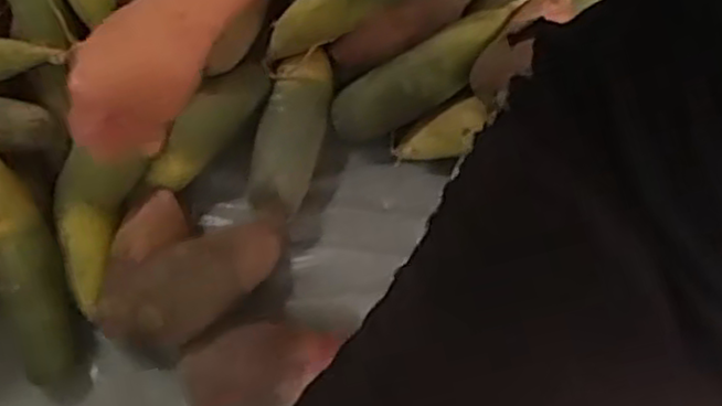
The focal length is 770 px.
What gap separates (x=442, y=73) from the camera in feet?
2.33

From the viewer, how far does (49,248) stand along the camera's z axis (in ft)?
2.19

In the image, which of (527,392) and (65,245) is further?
(65,245)

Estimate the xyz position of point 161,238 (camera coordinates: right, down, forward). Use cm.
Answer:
(-17.6, 3.2, 68.0)

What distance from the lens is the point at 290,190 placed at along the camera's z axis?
2.348 feet

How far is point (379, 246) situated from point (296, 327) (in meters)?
0.11

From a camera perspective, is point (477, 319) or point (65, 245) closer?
point (477, 319)

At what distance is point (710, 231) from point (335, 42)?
1.497 ft

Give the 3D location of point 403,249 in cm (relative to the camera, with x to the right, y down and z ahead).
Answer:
(4.1, 4.5, 73.8)

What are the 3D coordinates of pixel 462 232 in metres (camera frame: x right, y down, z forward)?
(0.048, 0.014, 0.367)

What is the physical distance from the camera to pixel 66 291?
685mm

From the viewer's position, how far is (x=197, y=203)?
29.27 inches

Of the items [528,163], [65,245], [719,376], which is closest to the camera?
[719,376]

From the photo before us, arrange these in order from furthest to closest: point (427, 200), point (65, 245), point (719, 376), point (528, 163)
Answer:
1. point (427, 200)
2. point (65, 245)
3. point (528, 163)
4. point (719, 376)

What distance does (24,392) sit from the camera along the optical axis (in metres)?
0.71

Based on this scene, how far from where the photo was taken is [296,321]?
0.70m

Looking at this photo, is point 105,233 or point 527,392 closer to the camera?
point 527,392

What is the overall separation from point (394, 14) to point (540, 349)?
0.46m

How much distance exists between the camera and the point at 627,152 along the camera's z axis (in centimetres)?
35.9

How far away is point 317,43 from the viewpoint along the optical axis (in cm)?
71.2

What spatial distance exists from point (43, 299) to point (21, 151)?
13.9 centimetres

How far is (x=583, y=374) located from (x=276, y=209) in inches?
16.79
